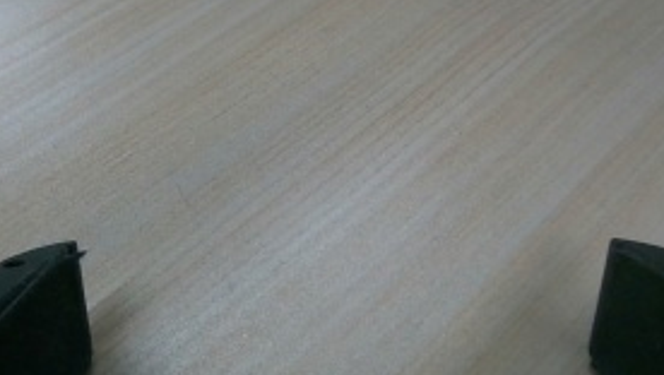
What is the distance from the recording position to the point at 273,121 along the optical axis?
0.411ft

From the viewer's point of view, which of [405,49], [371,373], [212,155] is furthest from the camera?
[405,49]

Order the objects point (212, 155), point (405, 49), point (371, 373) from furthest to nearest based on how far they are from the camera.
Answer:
point (405, 49) > point (212, 155) > point (371, 373)

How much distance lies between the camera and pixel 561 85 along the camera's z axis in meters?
0.137

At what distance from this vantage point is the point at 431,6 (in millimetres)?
149

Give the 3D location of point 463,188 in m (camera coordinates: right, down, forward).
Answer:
(0.029, 0.000, 0.119)

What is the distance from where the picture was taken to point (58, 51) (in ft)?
0.436

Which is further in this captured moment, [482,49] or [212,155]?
[482,49]

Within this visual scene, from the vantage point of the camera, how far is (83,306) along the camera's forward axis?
0.078m

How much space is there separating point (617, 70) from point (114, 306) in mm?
134

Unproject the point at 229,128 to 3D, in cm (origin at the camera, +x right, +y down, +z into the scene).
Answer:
(-2.4, -1.4, 12.3)

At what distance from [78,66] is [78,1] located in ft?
0.081

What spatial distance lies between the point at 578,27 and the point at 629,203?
0.179 ft

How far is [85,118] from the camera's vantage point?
122 millimetres

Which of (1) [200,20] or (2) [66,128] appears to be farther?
(1) [200,20]

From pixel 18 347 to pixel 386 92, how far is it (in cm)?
9.8

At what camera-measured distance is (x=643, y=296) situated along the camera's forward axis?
7.8cm

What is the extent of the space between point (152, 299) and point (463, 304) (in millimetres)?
62

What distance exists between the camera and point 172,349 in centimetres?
9.6

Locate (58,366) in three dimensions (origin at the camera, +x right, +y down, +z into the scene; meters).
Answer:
(-0.039, 0.025, 0.070)

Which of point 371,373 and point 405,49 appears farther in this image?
point 405,49

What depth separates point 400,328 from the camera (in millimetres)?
101
